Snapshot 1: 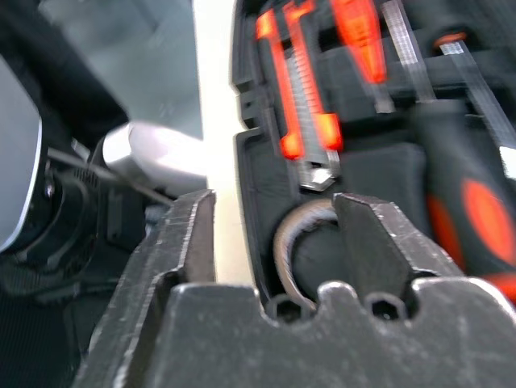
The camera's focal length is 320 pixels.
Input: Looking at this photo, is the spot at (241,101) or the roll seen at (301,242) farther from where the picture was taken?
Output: spot at (241,101)
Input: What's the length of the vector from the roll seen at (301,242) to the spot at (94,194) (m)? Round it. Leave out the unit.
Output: 0.21
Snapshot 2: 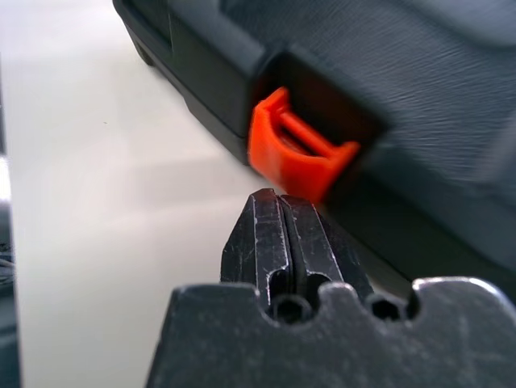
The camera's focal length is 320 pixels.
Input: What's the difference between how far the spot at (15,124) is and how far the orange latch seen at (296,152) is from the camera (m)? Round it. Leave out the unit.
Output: 0.06
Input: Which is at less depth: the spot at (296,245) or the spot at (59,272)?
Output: spot at (296,245)
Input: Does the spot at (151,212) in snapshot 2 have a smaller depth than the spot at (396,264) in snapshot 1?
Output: Nope.
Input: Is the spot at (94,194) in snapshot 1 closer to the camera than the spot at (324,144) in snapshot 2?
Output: Nope.
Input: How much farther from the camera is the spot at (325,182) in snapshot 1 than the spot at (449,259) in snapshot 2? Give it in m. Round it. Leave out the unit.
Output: 0.07
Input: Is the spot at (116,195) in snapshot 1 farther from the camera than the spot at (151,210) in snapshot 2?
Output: Yep.
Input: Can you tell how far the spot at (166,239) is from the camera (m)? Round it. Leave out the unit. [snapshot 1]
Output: 0.07
